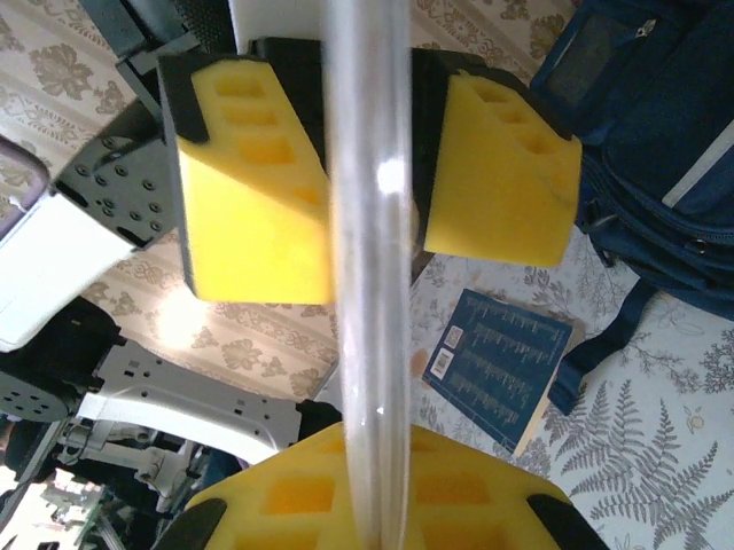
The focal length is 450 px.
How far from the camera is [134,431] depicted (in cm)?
122.1

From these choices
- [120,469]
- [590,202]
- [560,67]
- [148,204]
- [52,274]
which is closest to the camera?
[148,204]

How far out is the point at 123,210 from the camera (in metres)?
0.23

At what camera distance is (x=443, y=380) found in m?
0.53

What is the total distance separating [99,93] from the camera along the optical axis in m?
0.59

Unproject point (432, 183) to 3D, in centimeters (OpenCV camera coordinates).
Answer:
(1.9, -2.8, 13.8)

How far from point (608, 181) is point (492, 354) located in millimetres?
207

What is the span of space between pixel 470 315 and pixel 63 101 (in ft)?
1.97

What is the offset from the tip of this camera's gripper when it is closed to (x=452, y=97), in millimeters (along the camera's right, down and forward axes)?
(22, -85, 33)

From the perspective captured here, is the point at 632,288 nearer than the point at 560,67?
Yes

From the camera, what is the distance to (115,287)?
684 millimetres

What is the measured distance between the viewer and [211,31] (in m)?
0.18

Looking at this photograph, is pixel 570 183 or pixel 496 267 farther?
pixel 496 267

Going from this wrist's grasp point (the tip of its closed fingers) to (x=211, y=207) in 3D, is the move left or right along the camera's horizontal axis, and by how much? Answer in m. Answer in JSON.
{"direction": "left", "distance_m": 0.030}

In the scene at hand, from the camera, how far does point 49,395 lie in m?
0.34

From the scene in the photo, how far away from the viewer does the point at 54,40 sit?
0.56 m

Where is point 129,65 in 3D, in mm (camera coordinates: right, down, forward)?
(-105, -91, 192)

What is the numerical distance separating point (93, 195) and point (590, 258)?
412 millimetres

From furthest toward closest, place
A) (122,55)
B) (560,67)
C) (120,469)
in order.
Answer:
(120,469), (560,67), (122,55)

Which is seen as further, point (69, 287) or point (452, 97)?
point (69, 287)

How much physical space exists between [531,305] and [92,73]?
625 millimetres

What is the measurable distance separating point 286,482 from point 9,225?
10.87 inches

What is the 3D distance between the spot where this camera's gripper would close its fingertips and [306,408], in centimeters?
40.9

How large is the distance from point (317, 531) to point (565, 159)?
96 mm

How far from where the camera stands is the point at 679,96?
30.9 cm

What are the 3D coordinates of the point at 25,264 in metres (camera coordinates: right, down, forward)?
(-0.210, -0.006, 0.270)

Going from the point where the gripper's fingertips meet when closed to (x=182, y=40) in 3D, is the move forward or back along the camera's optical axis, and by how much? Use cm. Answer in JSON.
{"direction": "forward", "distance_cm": 8.8}
